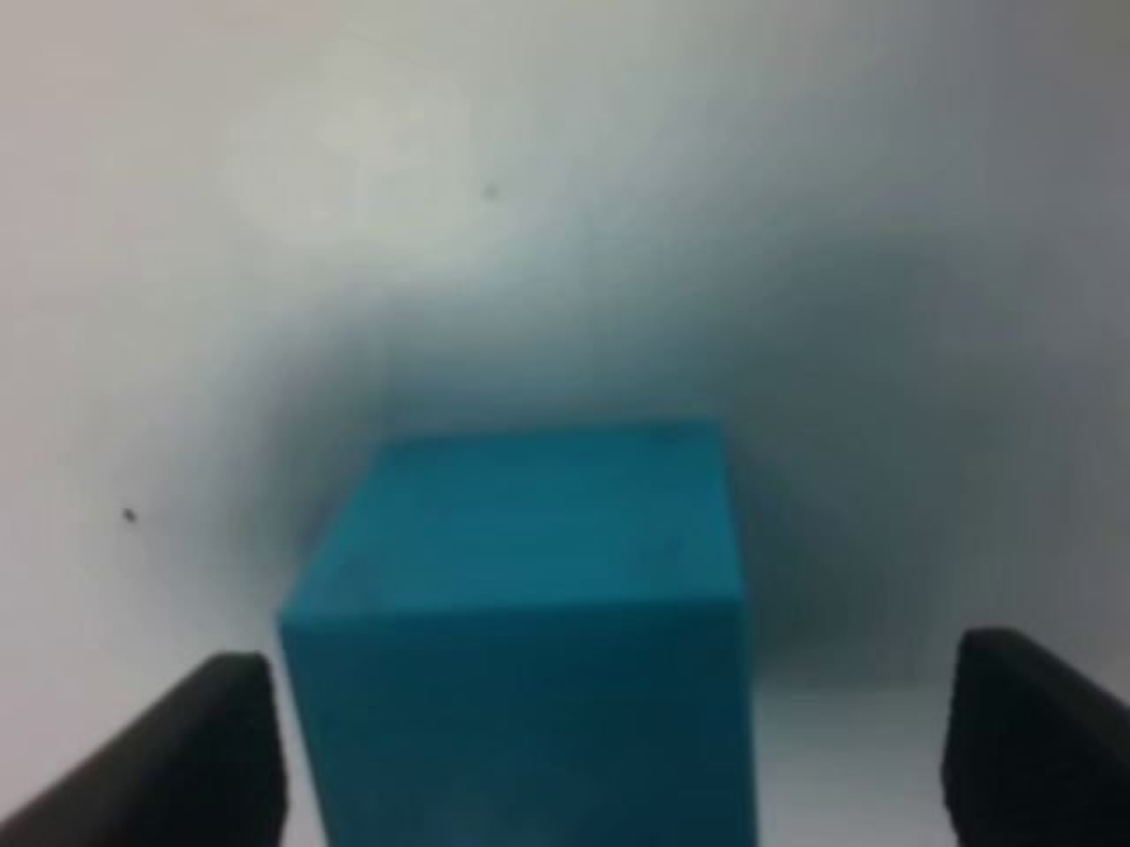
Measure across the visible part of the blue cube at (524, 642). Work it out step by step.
Real size ≈ 3.9 cm
Opposite edges: (284, 655), (746, 631)
Apparent size = sqrt((746 - 284)^2 + (655 - 631)^2) = 463 px
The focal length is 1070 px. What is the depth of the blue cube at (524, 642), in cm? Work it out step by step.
Distance from the camera = focal length * real size / apparent size = 1070 * 3.9 / 463 = 9.0 cm
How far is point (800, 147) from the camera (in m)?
0.11
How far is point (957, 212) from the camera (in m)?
0.11
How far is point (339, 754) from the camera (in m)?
0.09
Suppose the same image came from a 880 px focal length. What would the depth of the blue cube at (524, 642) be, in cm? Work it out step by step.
Distance from the camera = focal length * real size / apparent size = 880 * 3.9 / 463 = 7.4 cm
